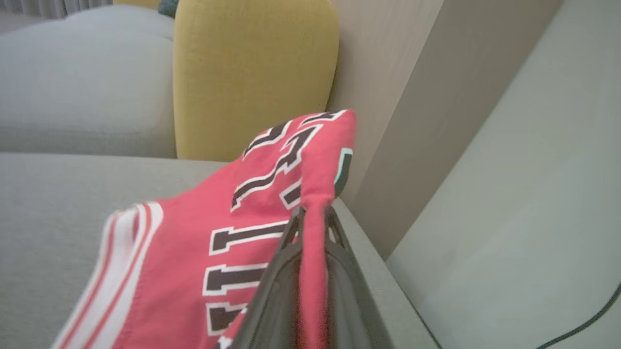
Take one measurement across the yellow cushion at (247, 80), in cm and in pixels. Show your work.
Actual size ≈ 29.2 cm
Endpoints: (173, 80), (332, 80)
Apparent size = 332 - 173 = 159 px
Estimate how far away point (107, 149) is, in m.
0.46
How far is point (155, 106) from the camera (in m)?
0.56
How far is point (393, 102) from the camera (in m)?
0.36
